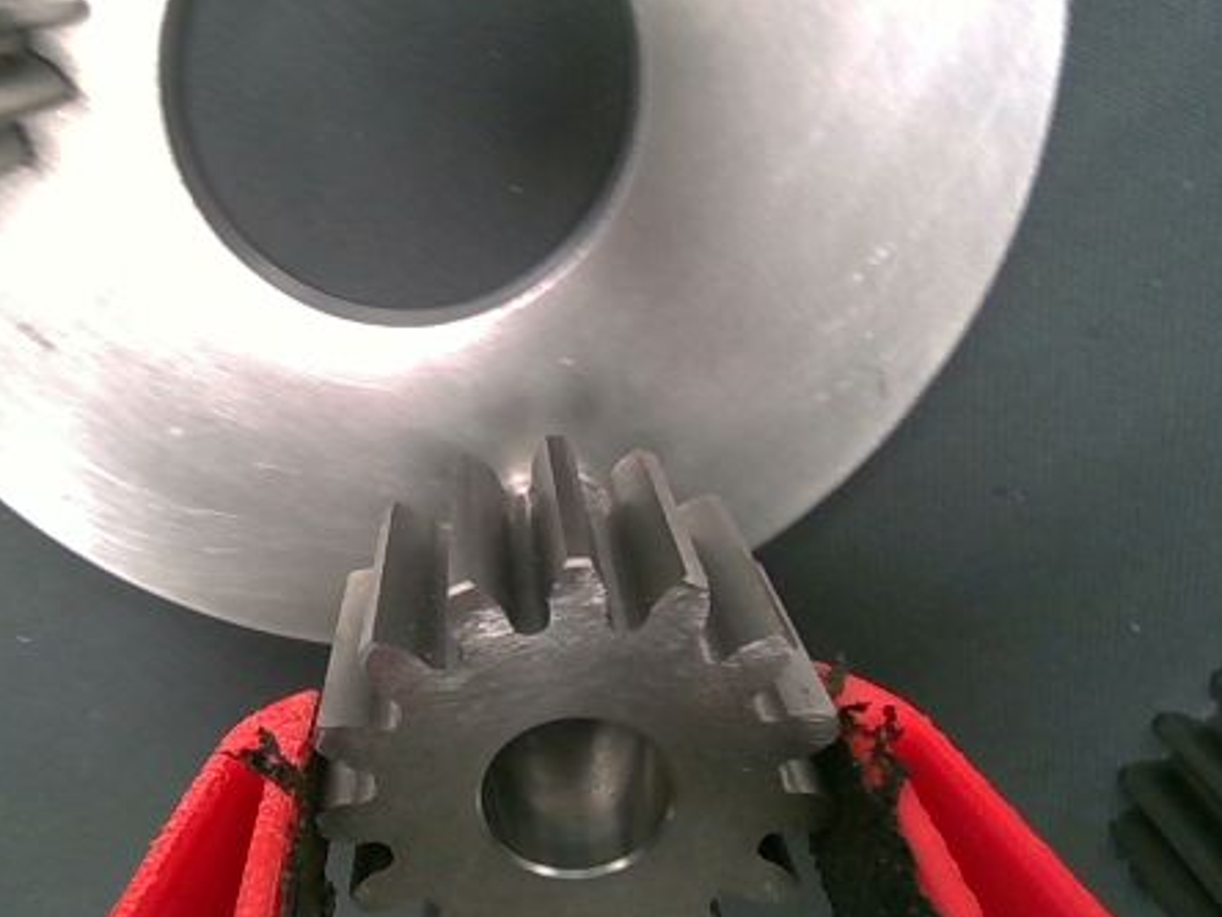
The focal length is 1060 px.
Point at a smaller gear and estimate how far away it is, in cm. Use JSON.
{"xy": [573, 750], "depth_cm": 9.0}
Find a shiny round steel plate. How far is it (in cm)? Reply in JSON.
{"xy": [816, 191], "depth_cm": 11.4}
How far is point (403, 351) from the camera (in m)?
0.122
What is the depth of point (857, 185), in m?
0.114
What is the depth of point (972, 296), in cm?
11.9
